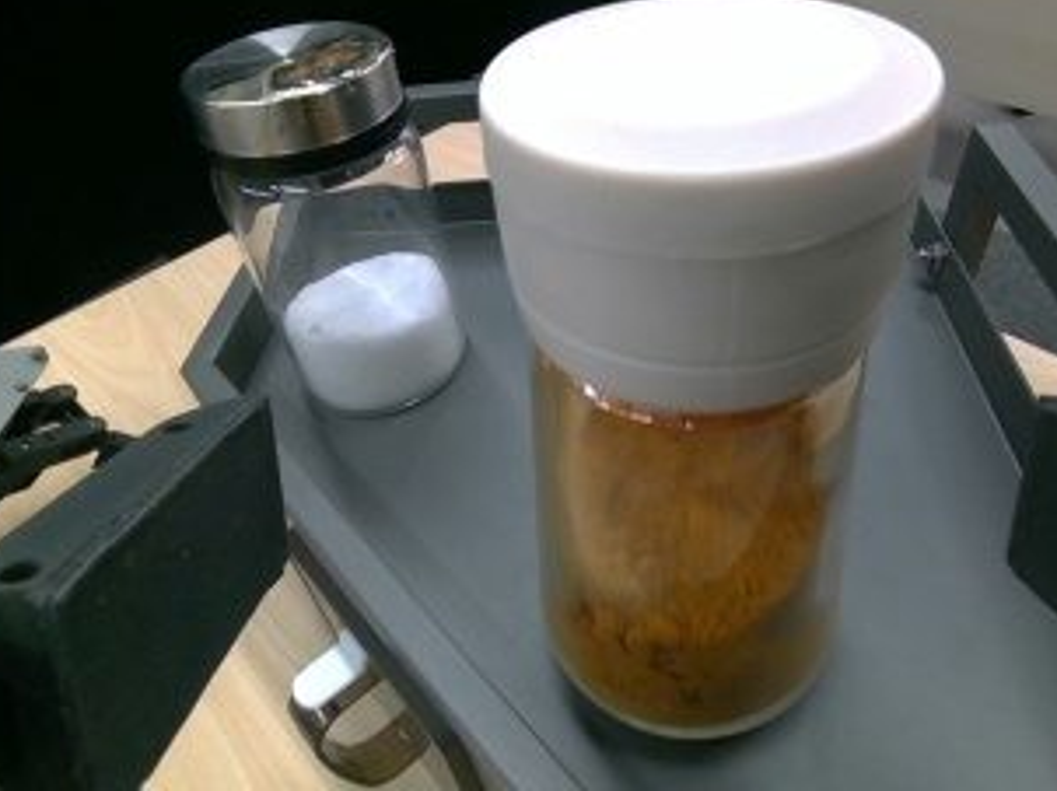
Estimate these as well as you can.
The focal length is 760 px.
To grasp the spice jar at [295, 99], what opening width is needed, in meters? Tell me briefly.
In reality, the spice jar at [295, 99] is 0.055 meters wide.

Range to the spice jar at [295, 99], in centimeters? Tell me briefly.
In camera coordinates, the spice jar at [295, 99] has a depth of 18.4 centimeters.

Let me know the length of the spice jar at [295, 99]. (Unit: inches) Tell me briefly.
The longest side of the spice jar at [295, 99] is approximately 4.6 inches.

